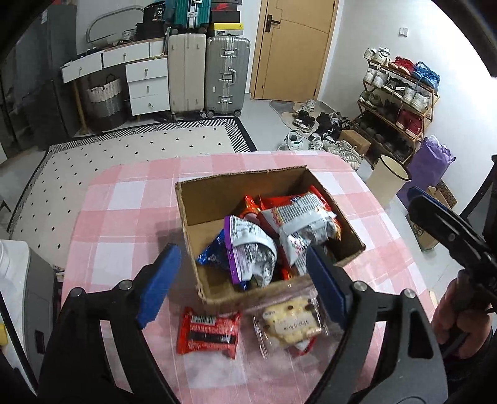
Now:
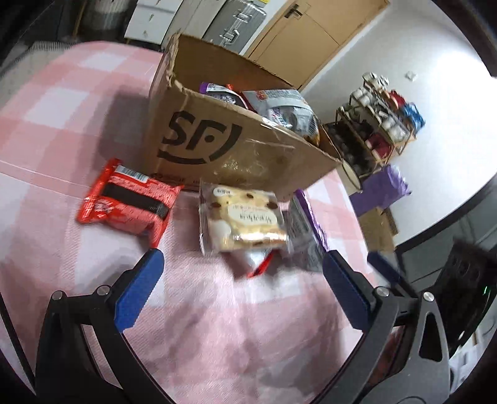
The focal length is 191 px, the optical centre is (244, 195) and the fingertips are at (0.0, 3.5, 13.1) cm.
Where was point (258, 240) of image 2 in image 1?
[300, 339]
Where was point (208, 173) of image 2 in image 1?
[256, 297]
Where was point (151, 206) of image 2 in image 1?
[224, 339]
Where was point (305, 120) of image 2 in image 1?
[322, 231]
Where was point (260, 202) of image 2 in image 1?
[299, 308]
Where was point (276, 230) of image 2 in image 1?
[313, 326]
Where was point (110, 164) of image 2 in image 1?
[184, 316]
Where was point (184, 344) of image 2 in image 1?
out of view
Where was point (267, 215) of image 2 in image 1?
[305, 318]
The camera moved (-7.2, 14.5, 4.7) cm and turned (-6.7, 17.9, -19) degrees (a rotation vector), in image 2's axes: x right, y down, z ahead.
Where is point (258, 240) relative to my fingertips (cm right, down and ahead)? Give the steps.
Same point in image 1: (300, 339)
Lens distortion: too large to triangulate
Estimated depth: about 19.5 cm
Right of the camera = (x - centre x) * depth / focal length = (258 - 244) * 19.5 / 191 = 1.4 cm
Down from the camera = (y - centre y) * depth / focal length = (240 - 195) * 19.5 / 191 = 4.6 cm
Offset = (right, down, depth) - fingertips = (1.4, 4.6, 19.5) - (0.0, 3.5, 13.1) = (1.4, 1.1, 6.4) cm
If I closed now, would that point be between the fingertips? no
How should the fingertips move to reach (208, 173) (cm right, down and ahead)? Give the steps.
Same point in image 1: (256, 297)
Lens distortion: too large to triangulate
Estimated depth: about 20.5 cm
Right of the camera = (x - centre x) * depth / focal length = (208 - 244) * 20.5 / 191 = -3.9 cm
Down from the camera = (y - centre y) * depth / focal length = (173 - 195) * 20.5 / 191 = -2.4 cm
Offset = (right, down, depth) - fingertips = (-3.9, -2.4, 20.5) - (0.0, 3.5, 13.1) = (-3.9, -5.9, 7.4) cm
If I closed now, would that point be between the fingertips? no
